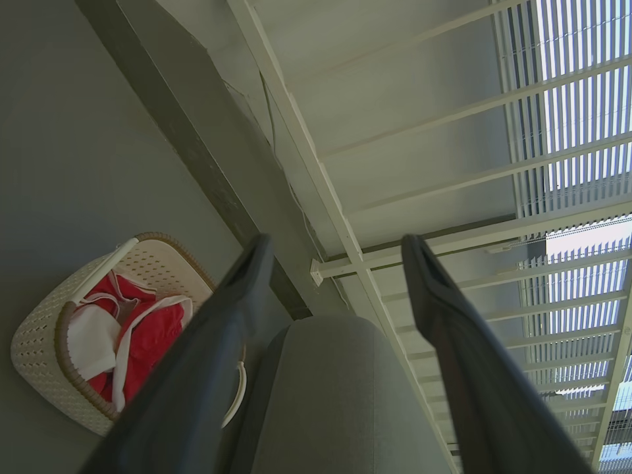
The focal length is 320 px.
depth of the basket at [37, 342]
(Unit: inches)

13.3 in

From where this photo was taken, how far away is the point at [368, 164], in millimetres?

950 mm

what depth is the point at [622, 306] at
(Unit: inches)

41.2 in

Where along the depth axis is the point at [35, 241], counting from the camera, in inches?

17.3 in

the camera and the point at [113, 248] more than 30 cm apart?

yes

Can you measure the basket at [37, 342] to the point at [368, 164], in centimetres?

83.1 cm

